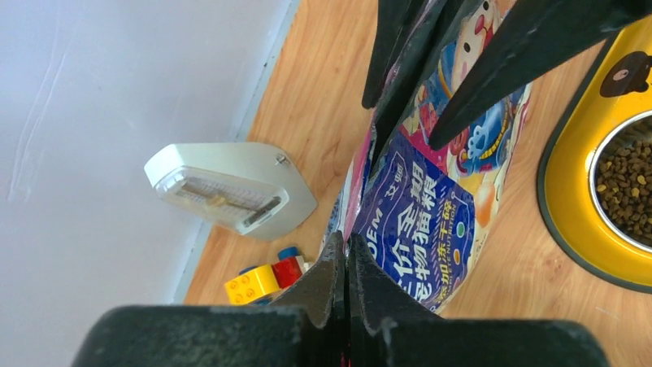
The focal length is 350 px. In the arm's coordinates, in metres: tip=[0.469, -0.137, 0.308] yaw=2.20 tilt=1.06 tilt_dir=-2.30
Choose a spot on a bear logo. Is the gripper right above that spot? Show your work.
Bear logo: pixel (625, 77)
Going straight down, the gripper lands at: (431, 244)
Error right in the picture ≈ 0.196 m
Error up in the picture ≈ 0.165 m
Picture right, in the arm's axes = (cos(yaw), sin(yaw)) = (cos(2.20), sin(2.20)) = (-0.589, 0.808)
Picture up, in the arm's axes = (-sin(yaw), cos(yaw)) = (-0.808, -0.589)
Move = error right × picture right + error up × picture up = 0.196 × (-0.589, 0.808) + 0.165 × (-0.808, -0.589) = (-0.249, 0.061) m
Target = tip + move = (0.469, -0.137) + (-0.249, 0.061) = (0.220, -0.076) m
Distance to move = √((-0.249)² + 0.061²) = 0.256 m
Lined up (within 0.02 m)? 0.256 ≥ 0.02, so no
